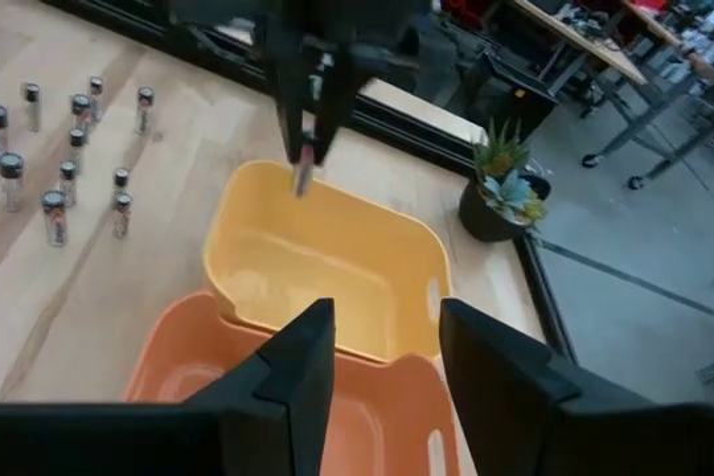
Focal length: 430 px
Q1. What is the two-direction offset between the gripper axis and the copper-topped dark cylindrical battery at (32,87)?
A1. left: 26.1 cm, up: 5.2 cm

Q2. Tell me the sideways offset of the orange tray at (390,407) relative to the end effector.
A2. right: 2.2 cm

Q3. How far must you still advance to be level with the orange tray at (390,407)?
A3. approximately 16.6 cm

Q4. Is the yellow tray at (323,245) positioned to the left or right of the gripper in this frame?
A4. left

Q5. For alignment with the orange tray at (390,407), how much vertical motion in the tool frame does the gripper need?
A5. down: 17.9 cm

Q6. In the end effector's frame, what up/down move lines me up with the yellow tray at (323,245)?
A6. down: 9.4 cm

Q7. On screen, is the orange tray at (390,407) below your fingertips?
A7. yes

